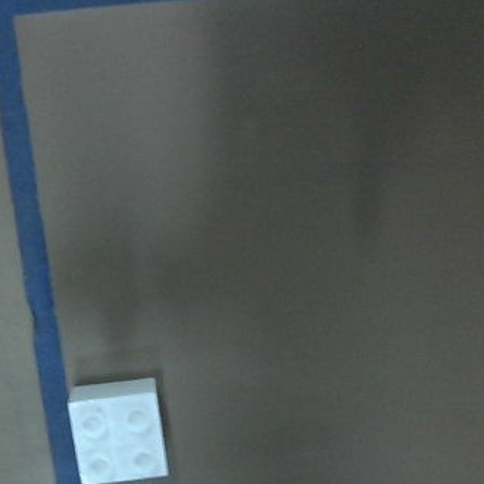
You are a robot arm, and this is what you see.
Give me the range from the camera to the block. Measure in cm. Digits only.
Answer:
24.4
Set the gripper width for the block: how wide is it? Measure in cm. Digits only.
Answer:
3.2
